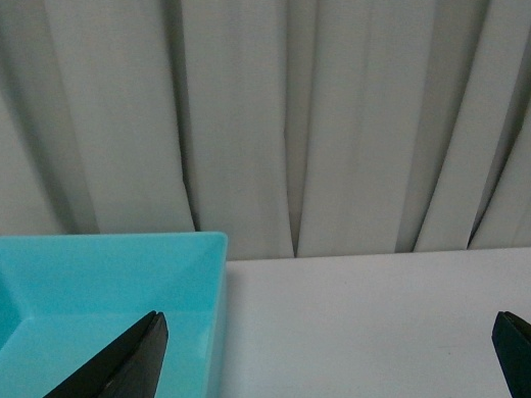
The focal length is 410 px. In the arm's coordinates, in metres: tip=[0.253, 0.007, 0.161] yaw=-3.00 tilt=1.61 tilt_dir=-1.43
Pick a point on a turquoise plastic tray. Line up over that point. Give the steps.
Turquoise plastic tray: pixel (45, 300)
Spot straight below the gripper: below the image
Offset right in the image ~ -0.268 m
Offset up in the image ~ 0.275 m
Image right, in the arm's axes = (cos(yaw), sin(yaw)) = (cos(-3.00), sin(-3.00)) = (-0.990, -0.141)
Image up, in the arm's axes = (-sin(yaw), cos(yaw)) = (0.141, -0.990)
Move = offset right * image right + offset up * image up = -0.268 * (-0.990, -0.141) + 0.275 * (0.141, -0.990) = (0.304, -0.234) m
New position = tip + move = (0.253, 0.007) + (0.304, -0.234) = (0.557, -0.227) m
Distance to move = sqrt(0.304**2 + (-0.234)**2) = 0.384 m
Lined up already (within 0.02 m)? 0.384 >= 0.02, so no
